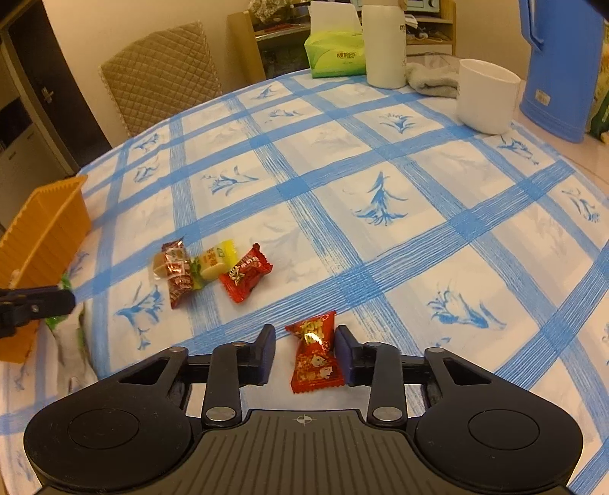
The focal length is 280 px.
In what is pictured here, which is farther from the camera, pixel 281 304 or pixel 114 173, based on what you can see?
pixel 114 173

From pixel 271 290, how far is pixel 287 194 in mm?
104

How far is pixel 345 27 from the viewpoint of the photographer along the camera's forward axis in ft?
1.258

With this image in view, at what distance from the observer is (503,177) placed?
0.236m

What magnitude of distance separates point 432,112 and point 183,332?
0.398 meters

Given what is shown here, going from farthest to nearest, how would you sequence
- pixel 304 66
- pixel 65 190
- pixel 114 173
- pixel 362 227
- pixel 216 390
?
pixel 304 66
pixel 114 173
pixel 65 190
pixel 362 227
pixel 216 390

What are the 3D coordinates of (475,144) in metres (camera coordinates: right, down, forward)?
(0.204, -0.141, 0.271)

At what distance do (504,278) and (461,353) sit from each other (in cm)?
7.2

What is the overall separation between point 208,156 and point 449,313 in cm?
32.7

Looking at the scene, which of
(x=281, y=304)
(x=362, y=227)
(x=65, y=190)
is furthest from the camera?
(x=65, y=190)

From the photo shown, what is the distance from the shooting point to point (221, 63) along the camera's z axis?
1.009m

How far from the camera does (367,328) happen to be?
178 millimetres

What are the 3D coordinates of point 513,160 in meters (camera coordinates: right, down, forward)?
(0.245, -0.120, 0.250)

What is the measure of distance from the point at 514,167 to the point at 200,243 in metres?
0.342

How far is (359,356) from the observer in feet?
0.313

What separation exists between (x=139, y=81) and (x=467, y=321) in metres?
1.204

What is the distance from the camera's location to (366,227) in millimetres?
226

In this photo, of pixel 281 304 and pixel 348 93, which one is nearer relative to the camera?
pixel 281 304

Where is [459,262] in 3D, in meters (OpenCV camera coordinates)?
(0.117, 0.000, 0.192)

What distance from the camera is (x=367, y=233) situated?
0.729 feet

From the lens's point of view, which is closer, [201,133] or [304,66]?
[201,133]

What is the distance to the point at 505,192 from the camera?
22.5 centimetres

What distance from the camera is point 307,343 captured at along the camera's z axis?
16.4cm
